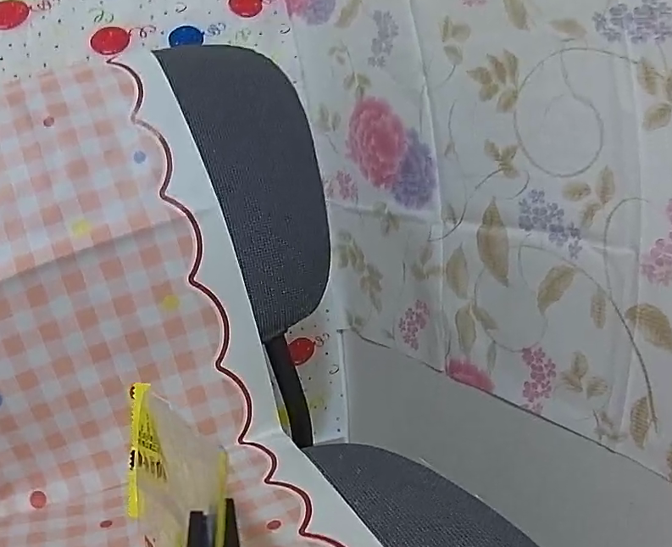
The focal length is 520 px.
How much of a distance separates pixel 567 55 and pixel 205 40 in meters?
0.43

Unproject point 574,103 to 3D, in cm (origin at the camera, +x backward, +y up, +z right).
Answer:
(-41.0, 15.7, 21.3)

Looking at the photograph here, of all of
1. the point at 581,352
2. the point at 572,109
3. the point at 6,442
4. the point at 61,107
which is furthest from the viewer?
the point at 581,352

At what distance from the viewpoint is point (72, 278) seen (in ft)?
1.16

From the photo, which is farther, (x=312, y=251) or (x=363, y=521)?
(x=312, y=251)

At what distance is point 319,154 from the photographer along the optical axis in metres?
0.73

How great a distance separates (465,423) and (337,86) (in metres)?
0.45

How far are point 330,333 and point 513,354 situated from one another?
1.045 feet

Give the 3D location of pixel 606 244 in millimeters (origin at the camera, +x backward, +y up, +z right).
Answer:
(-416, 38, 238)

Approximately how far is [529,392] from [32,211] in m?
0.49

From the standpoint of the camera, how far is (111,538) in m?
0.30

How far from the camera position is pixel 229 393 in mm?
408

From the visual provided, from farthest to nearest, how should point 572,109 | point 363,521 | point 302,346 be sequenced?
point 302,346
point 572,109
point 363,521

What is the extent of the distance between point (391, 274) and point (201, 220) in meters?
0.33

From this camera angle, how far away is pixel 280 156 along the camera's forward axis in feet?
1.39

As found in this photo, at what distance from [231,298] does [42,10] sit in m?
0.43

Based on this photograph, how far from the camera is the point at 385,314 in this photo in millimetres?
696

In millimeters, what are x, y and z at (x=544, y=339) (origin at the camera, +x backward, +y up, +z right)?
(-492, -54, 210)

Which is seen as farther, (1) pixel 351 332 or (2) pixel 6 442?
(1) pixel 351 332

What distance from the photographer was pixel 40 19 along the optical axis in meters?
0.49

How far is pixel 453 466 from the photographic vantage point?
63.4 cm

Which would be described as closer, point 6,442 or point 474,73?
point 6,442

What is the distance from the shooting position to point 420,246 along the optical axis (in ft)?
2.01
